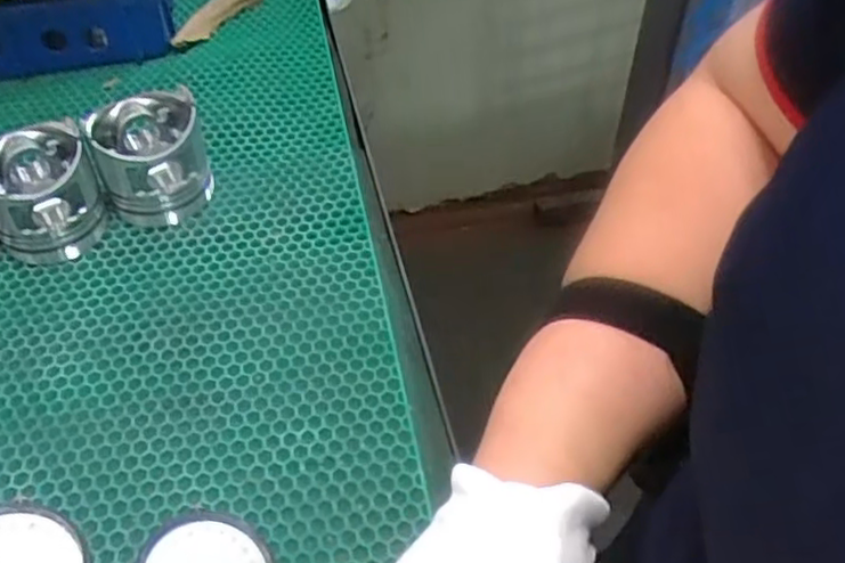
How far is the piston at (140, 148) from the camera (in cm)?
68.3
